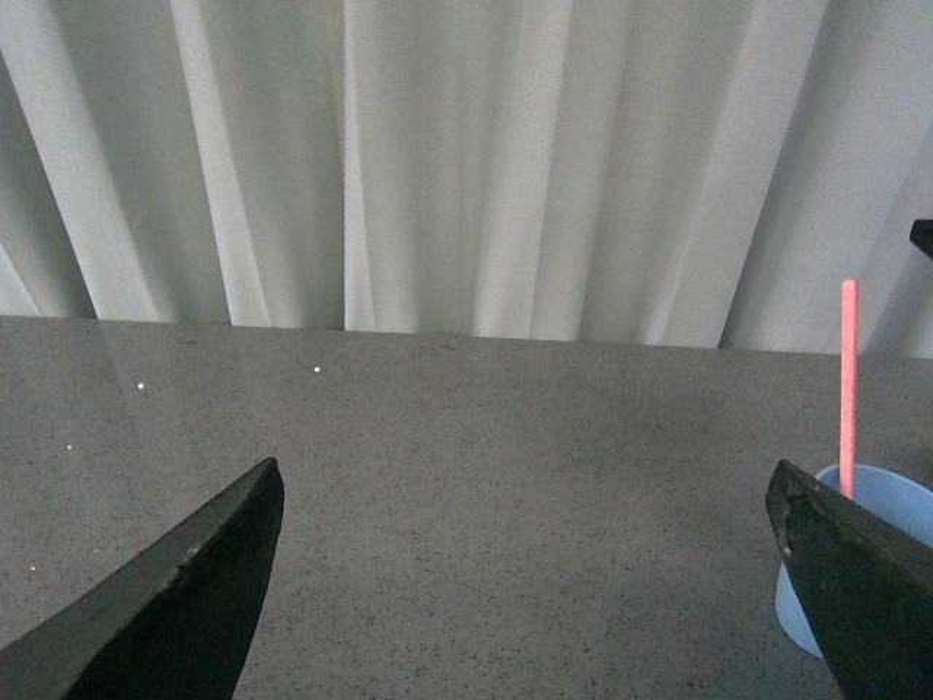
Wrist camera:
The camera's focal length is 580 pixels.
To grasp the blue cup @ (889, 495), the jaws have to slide right.
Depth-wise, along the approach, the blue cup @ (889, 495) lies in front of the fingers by 0.18 m.
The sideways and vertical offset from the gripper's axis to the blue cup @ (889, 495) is 0.24 m to the right and 0.17 m down.
